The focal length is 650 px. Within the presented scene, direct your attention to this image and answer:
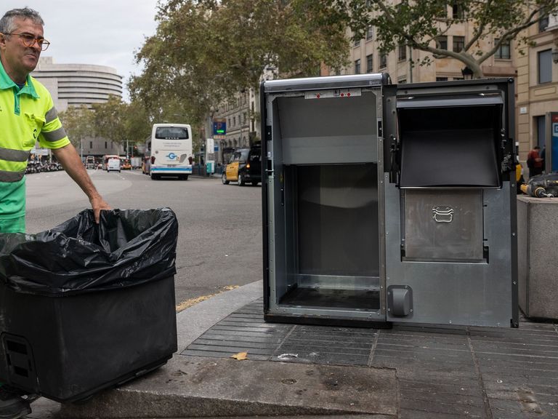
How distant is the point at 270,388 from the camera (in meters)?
3.28

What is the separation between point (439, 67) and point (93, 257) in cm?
4539

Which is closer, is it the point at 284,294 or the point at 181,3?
the point at 284,294

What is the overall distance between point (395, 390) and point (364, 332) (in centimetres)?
118

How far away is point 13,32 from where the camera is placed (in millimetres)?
3176

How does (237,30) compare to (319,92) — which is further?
(237,30)

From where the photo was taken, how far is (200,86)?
5125 cm

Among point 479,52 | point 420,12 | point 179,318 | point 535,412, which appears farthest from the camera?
point 479,52

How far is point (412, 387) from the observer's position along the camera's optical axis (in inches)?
132

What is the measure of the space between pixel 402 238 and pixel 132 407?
2062mm

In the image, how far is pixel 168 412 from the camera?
324 cm

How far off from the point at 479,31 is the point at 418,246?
18.7 metres

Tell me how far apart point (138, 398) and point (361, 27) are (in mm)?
19669

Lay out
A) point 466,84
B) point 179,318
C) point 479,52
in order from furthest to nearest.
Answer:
point 479,52 → point 179,318 → point 466,84

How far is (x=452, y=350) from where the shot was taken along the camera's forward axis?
13.1ft

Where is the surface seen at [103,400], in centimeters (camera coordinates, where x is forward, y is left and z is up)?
(326, 88, -96)

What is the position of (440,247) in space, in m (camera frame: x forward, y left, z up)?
(4.28, -1.07, -0.25)

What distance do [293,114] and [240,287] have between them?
6.20ft

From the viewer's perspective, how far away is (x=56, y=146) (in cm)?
376

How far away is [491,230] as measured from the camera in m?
4.14

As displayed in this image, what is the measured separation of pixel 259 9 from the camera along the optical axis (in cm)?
3370

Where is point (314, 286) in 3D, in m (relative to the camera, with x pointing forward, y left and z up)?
(5.54, -0.31, -0.66)

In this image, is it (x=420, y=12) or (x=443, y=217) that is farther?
(x=420, y=12)
